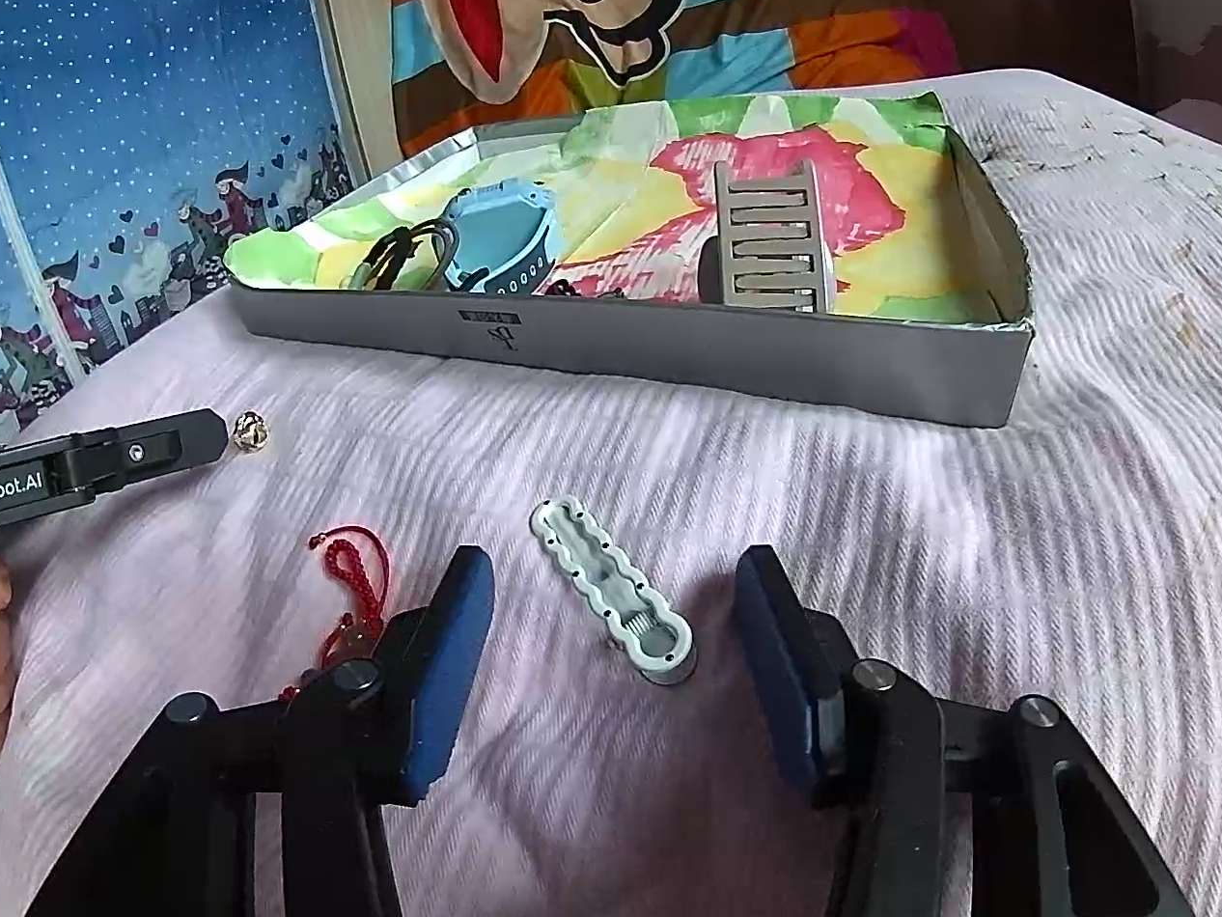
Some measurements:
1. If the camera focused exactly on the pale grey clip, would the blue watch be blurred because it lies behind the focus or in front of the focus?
behind the focus
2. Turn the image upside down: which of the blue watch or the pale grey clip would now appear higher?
the pale grey clip
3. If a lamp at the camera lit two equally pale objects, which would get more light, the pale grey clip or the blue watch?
the pale grey clip
